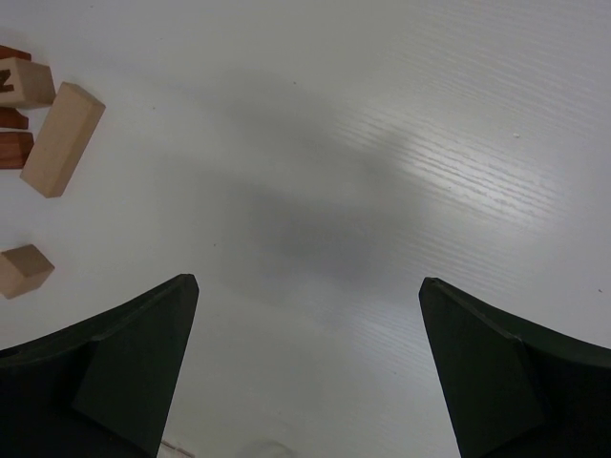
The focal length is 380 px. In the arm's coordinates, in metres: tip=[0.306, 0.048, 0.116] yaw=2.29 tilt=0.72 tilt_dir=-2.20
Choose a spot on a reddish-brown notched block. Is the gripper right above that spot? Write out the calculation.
Reddish-brown notched block: at (15, 143)
Where the gripper would land: (340, 235)
Gap right in the image ≈ -0.258 m
Gap up in the image ≈ 0.069 m
Image right, in the arm's axes = (cos(yaw), sin(yaw)) = (cos(2.29), sin(2.29)) = (-0.659, 0.752)
Image up, in the arm's axes = (-sin(yaw), cos(yaw)) = (-0.752, -0.659)
Move = gap right * image right + gap up * image up = -0.258 * (-0.659, 0.752) + 0.069 * (-0.752, -0.659) = (0.118, -0.239) m
Goal = tip + move = (0.306, 0.048) + (0.118, -0.239) = (0.424, -0.191) m
Length of the move = sqrt(0.118^2 + (-0.239)^2) = 0.267 m
Lined up (within 0.02 m)? 0.267 >= 0.02, so no
